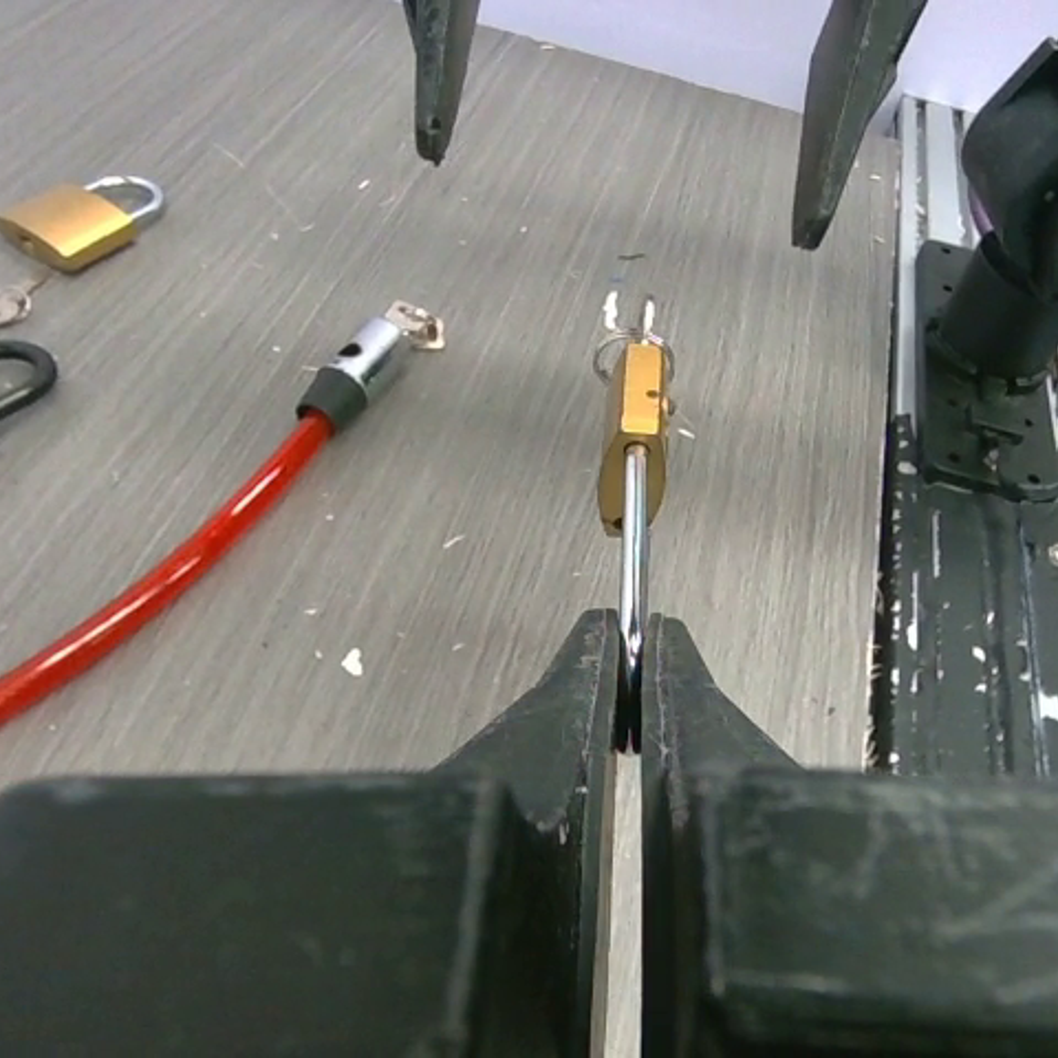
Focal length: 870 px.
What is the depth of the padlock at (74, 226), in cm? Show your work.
True size ≈ 7.3 cm
Endpoints: (22, 248), (160, 190)
Apparent size = √((160 - 22)² + (248 - 190)²) = 150 px
Depth = focal length · true size / apparent size = 870 · 7.3 / 150 = 42.3 cm
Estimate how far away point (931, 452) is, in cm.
41.7
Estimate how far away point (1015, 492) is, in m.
0.412
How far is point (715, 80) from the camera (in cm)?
64.5
